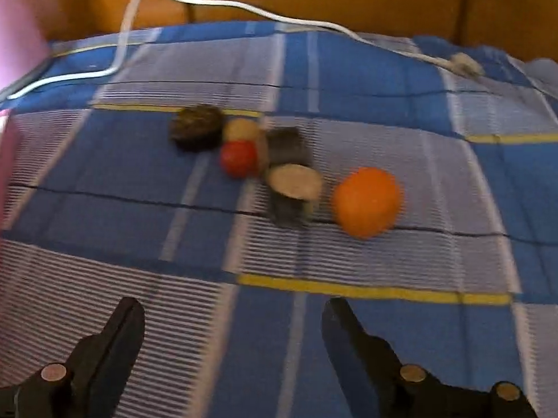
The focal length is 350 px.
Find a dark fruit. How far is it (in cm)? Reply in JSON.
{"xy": [196, 126], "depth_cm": 24.8}
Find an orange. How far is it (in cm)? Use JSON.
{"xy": [367, 200], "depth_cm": 17.5}
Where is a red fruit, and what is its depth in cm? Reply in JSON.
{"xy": [239, 158], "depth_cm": 22.5}
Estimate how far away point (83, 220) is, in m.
0.219
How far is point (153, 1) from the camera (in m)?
0.432
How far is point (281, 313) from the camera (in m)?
0.168
